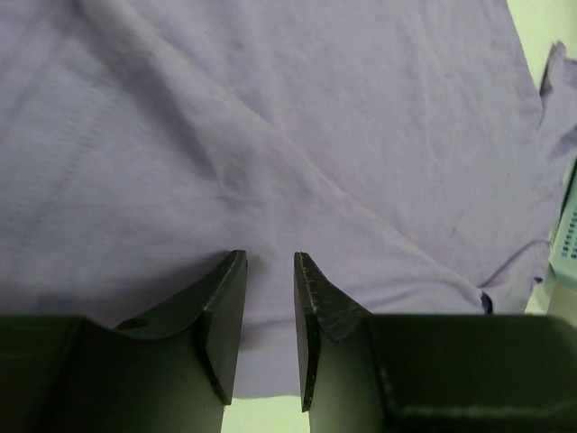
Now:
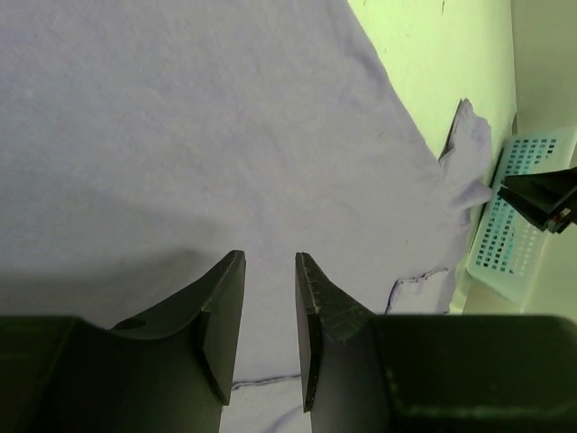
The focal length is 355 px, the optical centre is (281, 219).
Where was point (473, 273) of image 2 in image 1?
[558, 268]
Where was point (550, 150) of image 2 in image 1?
out of view
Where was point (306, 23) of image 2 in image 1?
out of view
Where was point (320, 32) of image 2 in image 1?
out of view
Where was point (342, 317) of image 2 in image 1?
on the gripper
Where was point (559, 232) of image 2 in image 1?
out of view
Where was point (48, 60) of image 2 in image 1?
out of view
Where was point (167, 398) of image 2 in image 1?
on the gripper
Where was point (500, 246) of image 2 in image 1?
out of view
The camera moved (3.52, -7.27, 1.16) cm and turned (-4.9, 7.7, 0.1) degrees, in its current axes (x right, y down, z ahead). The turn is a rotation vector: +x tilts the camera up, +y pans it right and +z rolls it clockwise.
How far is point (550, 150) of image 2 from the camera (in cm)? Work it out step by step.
Match in image 1: out of view, so can't triangulate
Depth by eye: about 60.9 cm
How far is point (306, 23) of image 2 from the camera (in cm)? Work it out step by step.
Match in image 1: out of view, so can't triangulate
Depth by eye: about 18.7 cm
